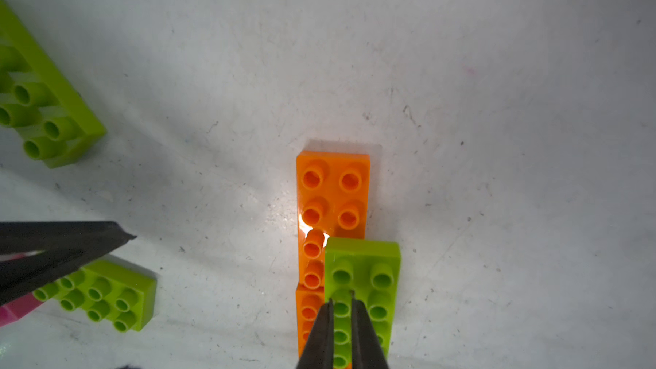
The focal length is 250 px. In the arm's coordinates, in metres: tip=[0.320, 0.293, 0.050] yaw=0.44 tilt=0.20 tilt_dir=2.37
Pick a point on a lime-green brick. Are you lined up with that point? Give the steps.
Lime-green brick: at (378, 261)
Where the gripper would land: (347, 295)
Offset right in the picture ≈ 0.013 m
Offset up in the picture ≈ 0.016 m
Picture right, in the arm's axes = (cos(yaw), sin(yaw)) = (cos(0.44), sin(0.44)) = (0.905, 0.426)
Picture up, in the arm's axes = (-sin(yaw), cos(yaw)) = (-0.426, 0.905)
Move = offset right × picture right + offset up × picture up = 0.013 × (0.905, 0.426) + 0.016 × (-0.426, 0.905) = (0.005, 0.020) m
Goal = tip + move = (0.320, 0.293) + (0.005, 0.020) = (0.325, 0.313) m
Length of the move = √(0.005² + 0.020²) = 0.021 m
Lined up (within 0.02 m)? 0.021 ≥ 0.02, so no
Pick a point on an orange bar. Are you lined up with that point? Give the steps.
Orange bar: at (331, 193)
Where the gripper would land: (347, 295)
Offset right in the picture ≈ -0.009 m
Offset up in the picture ≈ 0.040 m
Picture right, in the arm's axes = (cos(yaw), sin(yaw)) = (cos(0.44), sin(0.44)) = (0.905, 0.426)
Picture up, in the arm's axes = (-sin(yaw), cos(yaw)) = (-0.426, 0.905)
Move = offset right × picture right + offset up × picture up = -0.009 × (0.905, 0.426) + 0.040 × (-0.426, 0.905) = (-0.025, 0.032) m
Goal = tip + move = (0.320, 0.293) + (-0.025, 0.032) = (0.295, 0.325) m
Length of the move = √((-0.025)² + 0.032²) = 0.041 m
Lined up (within 0.02 m)? 0.041 ≥ 0.02, so no
